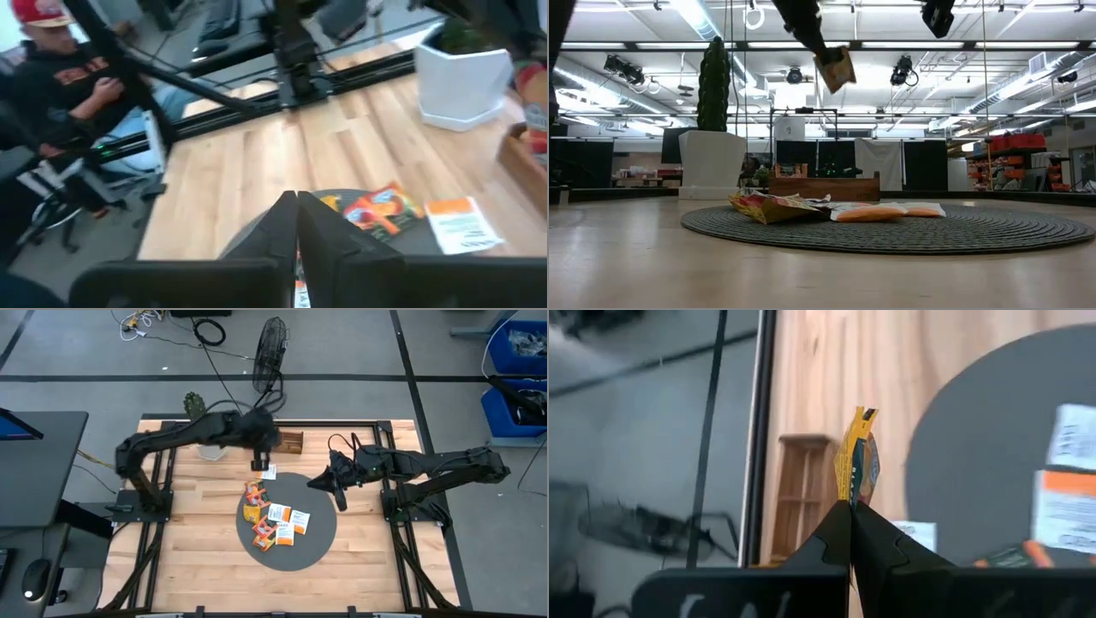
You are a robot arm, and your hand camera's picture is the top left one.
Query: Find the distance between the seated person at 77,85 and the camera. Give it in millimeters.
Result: That's 1259 millimeters.
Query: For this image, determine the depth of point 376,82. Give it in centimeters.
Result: About 63.8 centimeters from the camera.
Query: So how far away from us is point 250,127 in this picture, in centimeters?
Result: Its depth is about 66.4 centimeters.
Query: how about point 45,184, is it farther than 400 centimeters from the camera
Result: No.
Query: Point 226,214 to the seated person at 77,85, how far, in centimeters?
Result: About 119.0 centimeters apart.
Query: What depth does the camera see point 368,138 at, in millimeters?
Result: Depth: 522 millimeters.
